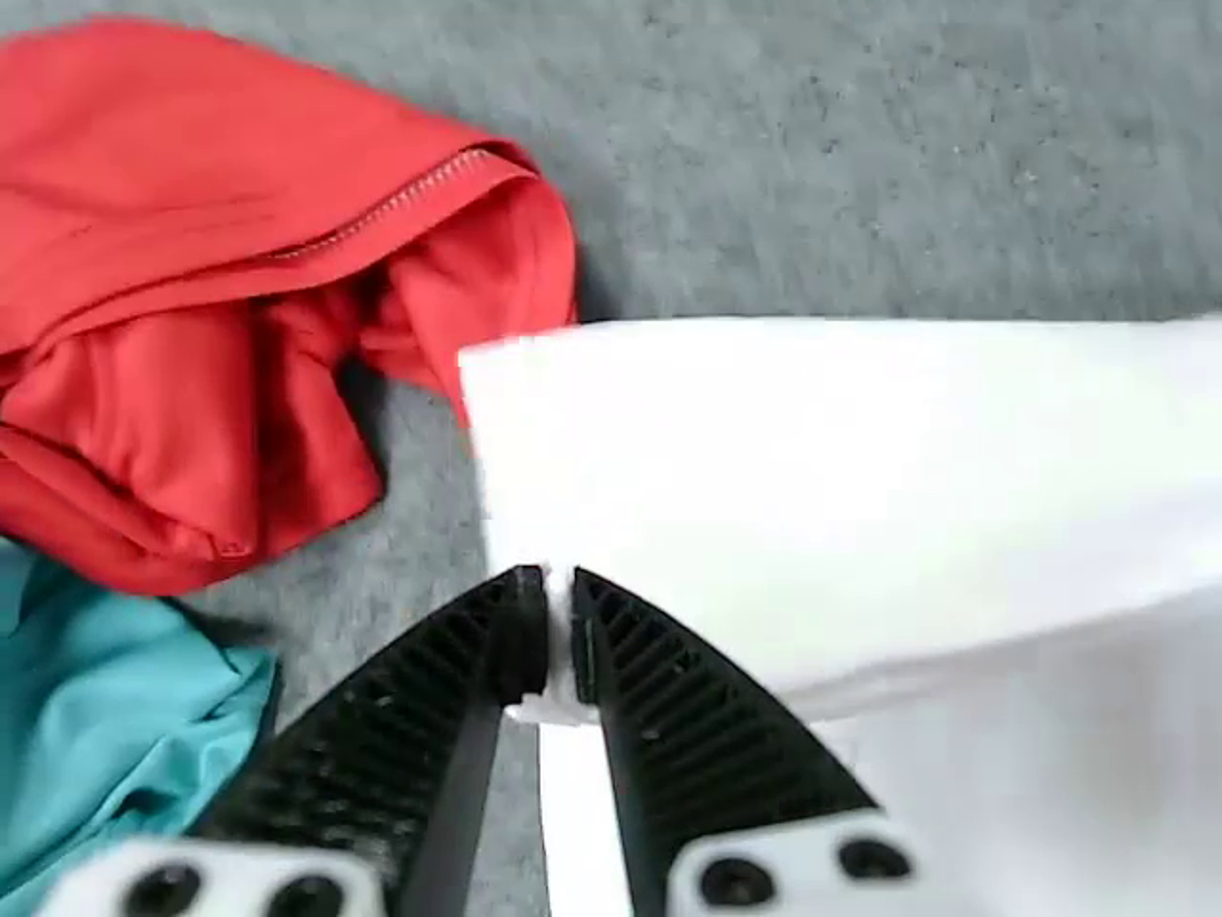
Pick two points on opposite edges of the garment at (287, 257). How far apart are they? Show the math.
Real span ≈ 14.1 cm
Endpoints: (287, 60), (287, 549)
Apparent span = 549 − 60 = 489 px
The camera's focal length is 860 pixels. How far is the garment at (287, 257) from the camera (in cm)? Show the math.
Depth = focal length × real span ÷ apparent span = 860 × 14.1 ÷ 489 = 24.8 cm
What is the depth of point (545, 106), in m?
0.26
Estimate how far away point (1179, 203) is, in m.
0.23
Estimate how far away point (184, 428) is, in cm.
22.8
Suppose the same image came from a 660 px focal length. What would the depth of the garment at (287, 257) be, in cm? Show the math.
Depth = focal length × real span ÷ apparent span = 660 × 14.1 ÷ 489 = 19.0 cm
